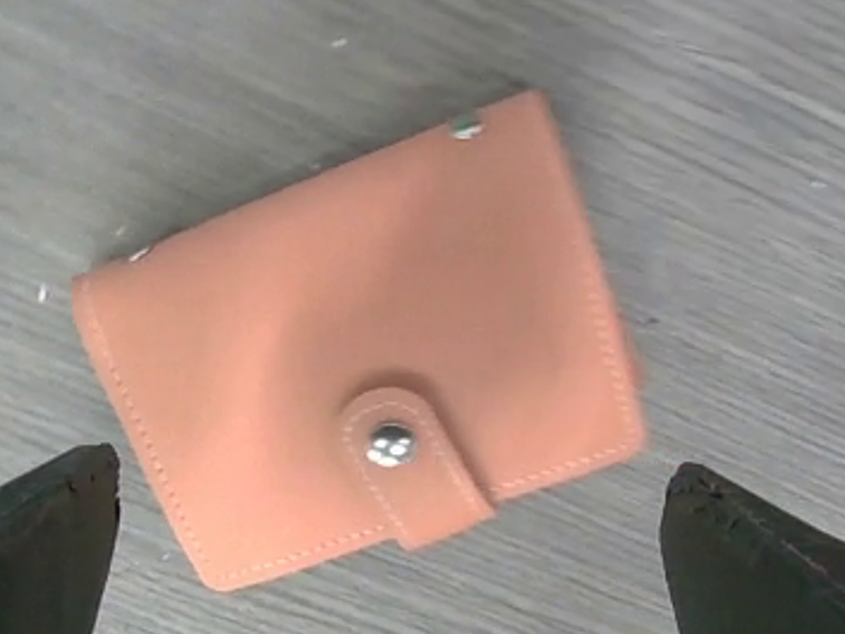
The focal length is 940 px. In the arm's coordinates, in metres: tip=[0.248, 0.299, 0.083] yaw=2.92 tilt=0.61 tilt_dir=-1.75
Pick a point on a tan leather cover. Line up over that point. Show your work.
Tan leather cover: pixel (415, 285)
Going straight down, the gripper lands at: (394, 396)
Error right in the image ~ 0.004 m
Error up in the image ~ 0.022 m
Image right, in the arm's axes = (cos(yaw), sin(yaw)) = (cos(2.92), sin(2.92)) = (-0.976, 0.220)
Image up, in the arm's axes = (-sin(yaw), cos(yaw)) = (-0.220, -0.976)
Move = error right * image right + error up * image up = 0.004 * (-0.976, 0.220) + 0.022 * (-0.220, -0.976) = (-0.009, -0.021) m
Goal = tip + move = (0.248, 0.299) + (-0.009, -0.021) = (0.239, 0.278) m
Distance to move = sqrt((-0.009)**2 + (-0.021)**2) = 0.023 m
Lined up to begin with (within 0.02 m)? 0.023 >= 0.02, so no
